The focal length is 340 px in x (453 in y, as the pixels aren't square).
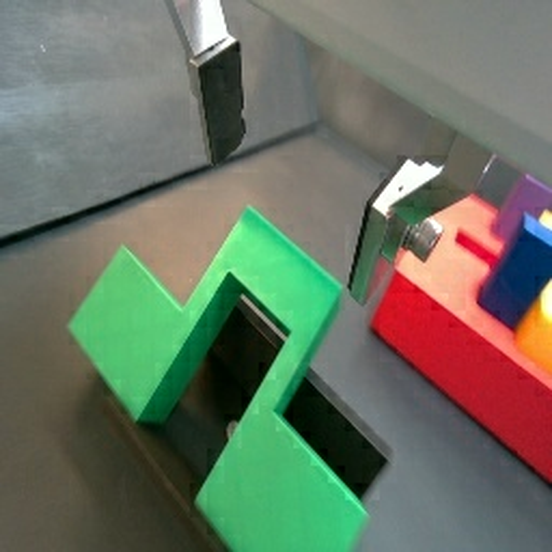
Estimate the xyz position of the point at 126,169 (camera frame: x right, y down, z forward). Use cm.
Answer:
(-13.3, -7.4, 31.1)

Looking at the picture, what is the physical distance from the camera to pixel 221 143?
15.9 cm

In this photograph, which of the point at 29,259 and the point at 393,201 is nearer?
the point at 393,201

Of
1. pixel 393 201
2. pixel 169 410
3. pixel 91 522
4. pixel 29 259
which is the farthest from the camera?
pixel 29 259

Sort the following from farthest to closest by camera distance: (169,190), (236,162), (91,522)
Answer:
1. (236,162)
2. (169,190)
3. (91,522)

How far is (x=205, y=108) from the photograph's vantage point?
145 mm

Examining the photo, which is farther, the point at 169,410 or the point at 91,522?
the point at 169,410

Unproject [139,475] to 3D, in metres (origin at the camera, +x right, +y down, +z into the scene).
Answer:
(-0.069, 0.080, 0.177)

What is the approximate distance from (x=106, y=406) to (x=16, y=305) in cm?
11.2

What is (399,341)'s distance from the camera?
284 millimetres

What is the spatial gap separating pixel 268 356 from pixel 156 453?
0.071 metres

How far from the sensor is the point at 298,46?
1.839ft

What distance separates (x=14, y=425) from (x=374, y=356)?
246 mm

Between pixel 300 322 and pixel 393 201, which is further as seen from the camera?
pixel 300 322

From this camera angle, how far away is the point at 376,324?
11.49 inches

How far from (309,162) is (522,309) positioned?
30.2 cm

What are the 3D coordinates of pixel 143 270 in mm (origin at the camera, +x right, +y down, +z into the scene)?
(-69, -2, 183)

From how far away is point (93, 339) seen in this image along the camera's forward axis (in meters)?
0.177

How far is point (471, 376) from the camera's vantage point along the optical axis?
0.257 meters

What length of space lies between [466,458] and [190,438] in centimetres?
19.9

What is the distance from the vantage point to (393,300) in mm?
276

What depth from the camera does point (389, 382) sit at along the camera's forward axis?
26.8 cm

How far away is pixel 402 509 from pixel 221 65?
213 mm
